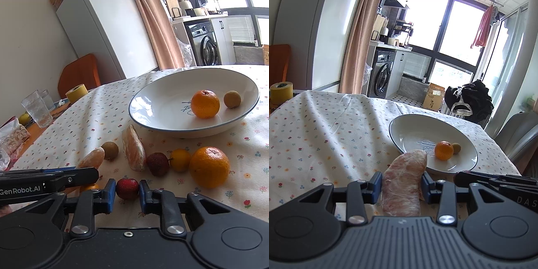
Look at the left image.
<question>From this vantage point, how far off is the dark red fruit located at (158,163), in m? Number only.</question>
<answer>0.167</answer>
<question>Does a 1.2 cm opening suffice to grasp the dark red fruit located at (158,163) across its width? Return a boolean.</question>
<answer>false</answer>
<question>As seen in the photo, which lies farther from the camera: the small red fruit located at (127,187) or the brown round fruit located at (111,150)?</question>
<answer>brown round fruit</answer>
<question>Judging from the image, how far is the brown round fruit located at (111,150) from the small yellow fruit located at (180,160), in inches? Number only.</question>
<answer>3.9</answer>
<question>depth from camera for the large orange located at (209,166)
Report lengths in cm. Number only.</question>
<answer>12.5</answer>
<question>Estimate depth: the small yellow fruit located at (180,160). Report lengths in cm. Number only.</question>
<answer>16.1</answer>
